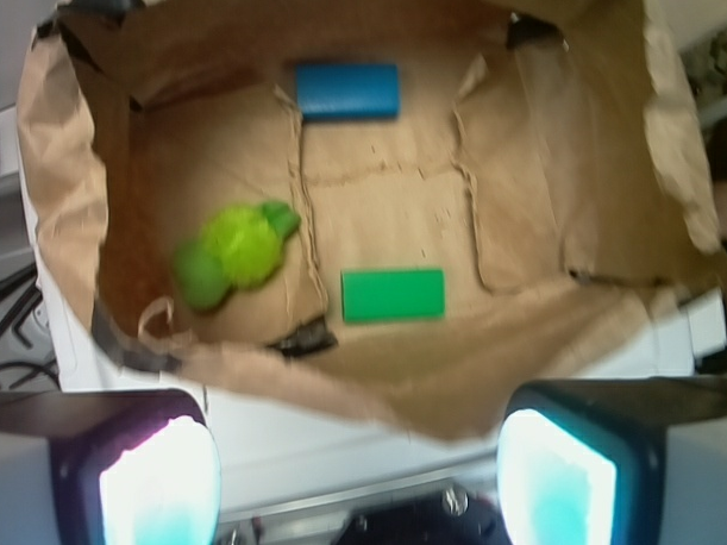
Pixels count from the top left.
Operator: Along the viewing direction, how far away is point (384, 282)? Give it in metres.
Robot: It's roughly 0.247 m from the lens.
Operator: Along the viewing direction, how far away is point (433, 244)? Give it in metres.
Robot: It's roughly 0.263 m from the lens.
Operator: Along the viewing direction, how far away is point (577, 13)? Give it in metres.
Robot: It's roughly 0.196 m from the lens.
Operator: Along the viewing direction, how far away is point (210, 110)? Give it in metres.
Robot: It's roughly 0.249 m from the lens.
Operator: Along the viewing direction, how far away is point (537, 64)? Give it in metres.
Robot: It's roughly 0.253 m from the lens.
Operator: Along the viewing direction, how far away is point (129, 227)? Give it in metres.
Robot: It's roughly 0.227 m from the lens.
